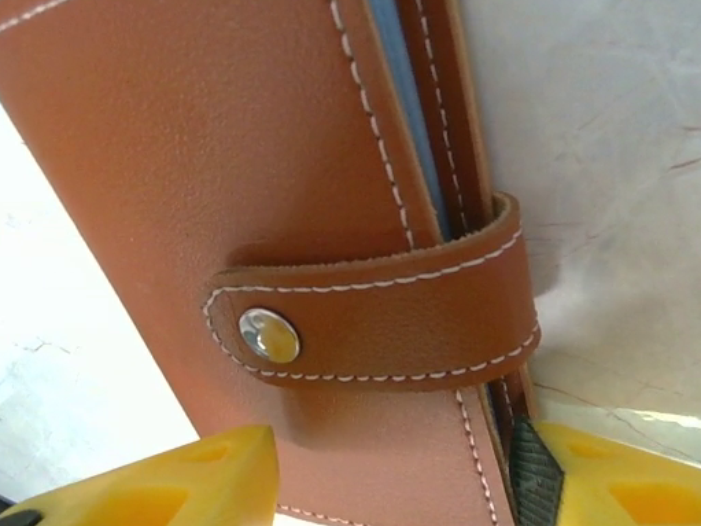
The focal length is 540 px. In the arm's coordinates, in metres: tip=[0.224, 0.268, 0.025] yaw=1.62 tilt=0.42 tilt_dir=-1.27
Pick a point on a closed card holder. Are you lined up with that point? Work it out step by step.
Closed card holder: pixel (202, 122)
Going straight down, the gripper lands at: (395, 451)
Offset right in the picture ~ -0.026 m
Offset up in the picture ~ 0.055 m
Picture right, in the arm's axes = (cos(yaw), sin(yaw)) = (cos(1.62), sin(1.62)) = (-0.049, 0.999)
Picture up, in the arm's axes = (-sin(yaw), cos(yaw)) = (-0.999, -0.049)
Move = offset right * picture right + offset up * picture up = -0.026 * (-0.049, 0.999) + 0.055 * (-0.999, -0.049) = (-0.054, -0.029) m
Goal = tip + move = (0.224, 0.268) + (-0.054, -0.029) = (0.170, 0.239) m
Distance to move = sqrt((-0.054)**2 + (-0.029)**2) = 0.061 m
Lined up (within 0.02 m)? 0.061 >= 0.02, so no
